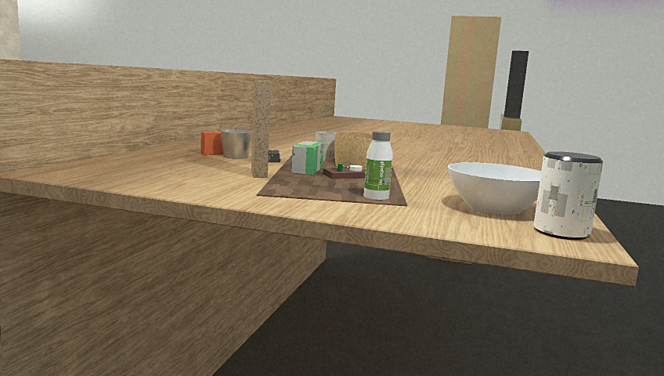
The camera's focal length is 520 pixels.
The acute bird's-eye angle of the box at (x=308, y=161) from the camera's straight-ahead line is 11°.
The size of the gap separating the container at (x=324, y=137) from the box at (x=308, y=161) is 96 millimetres.
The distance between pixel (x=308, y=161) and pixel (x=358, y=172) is 101 millimetres.
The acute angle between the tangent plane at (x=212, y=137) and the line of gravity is 1°.
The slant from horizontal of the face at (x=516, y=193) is 63°.
